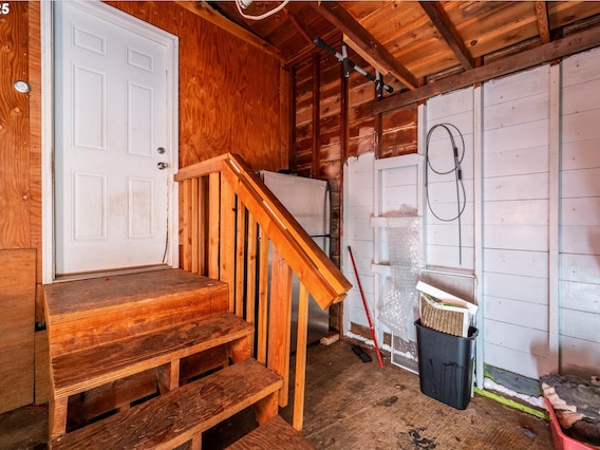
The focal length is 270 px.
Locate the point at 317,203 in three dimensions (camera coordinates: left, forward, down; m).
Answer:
(-0.18, 2.73, -0.22)

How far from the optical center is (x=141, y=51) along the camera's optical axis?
228 centimetres

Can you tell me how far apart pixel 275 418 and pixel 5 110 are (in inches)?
96.4

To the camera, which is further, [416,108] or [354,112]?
[354,112]

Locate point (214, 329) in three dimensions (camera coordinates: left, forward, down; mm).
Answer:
(457, 1449, 561)

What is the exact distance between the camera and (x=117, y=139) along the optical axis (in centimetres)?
214

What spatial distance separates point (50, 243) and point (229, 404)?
1694 millimetres

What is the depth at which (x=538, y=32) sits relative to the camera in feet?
5.73

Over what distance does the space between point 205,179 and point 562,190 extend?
2486mm

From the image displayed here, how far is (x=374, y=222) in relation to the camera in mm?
2553

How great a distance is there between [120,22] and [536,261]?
356cm

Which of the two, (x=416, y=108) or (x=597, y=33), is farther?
(x=416, y=108)

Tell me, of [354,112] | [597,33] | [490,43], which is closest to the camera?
[597,33]

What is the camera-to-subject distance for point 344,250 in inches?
112

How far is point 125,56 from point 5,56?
2.36 ft

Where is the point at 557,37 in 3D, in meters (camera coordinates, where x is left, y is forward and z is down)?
(-1.66, 1.74, -1.21)

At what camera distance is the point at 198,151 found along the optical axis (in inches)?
101

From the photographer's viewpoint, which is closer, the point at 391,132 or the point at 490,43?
the point at 490,43

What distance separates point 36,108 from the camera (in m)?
1.80

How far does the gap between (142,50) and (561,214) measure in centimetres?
336

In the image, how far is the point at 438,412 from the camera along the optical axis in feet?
5.79

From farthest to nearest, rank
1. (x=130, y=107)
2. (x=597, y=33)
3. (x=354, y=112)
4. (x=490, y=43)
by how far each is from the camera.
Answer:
(x=354, y=112)
(x=130, y=107)
(x=490, y=43)
(x=597, y=33)

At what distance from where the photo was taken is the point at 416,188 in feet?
7.70
